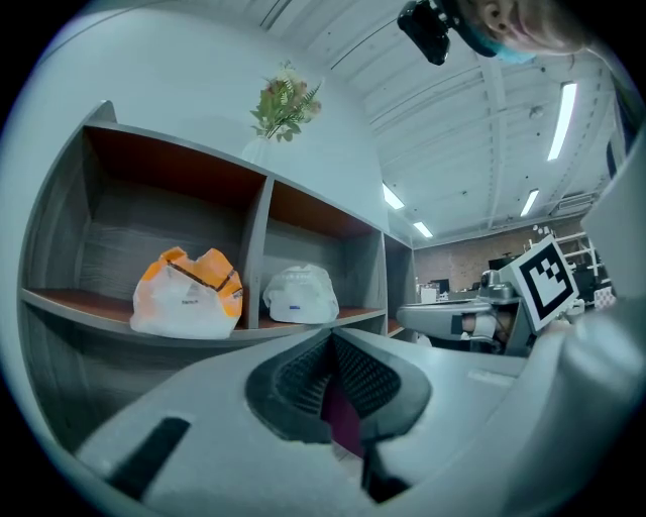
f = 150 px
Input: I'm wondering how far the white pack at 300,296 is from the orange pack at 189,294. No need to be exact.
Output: ~13 cm
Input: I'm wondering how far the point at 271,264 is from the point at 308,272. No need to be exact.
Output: ~13 cm
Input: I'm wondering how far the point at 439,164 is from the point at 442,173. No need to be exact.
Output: ~25 cm
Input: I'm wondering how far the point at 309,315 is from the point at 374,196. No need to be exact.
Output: ~68 cm
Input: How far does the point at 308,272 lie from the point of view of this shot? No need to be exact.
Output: 22 cm from the camera.
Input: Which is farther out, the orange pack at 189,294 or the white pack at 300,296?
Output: The white pack, by depth.
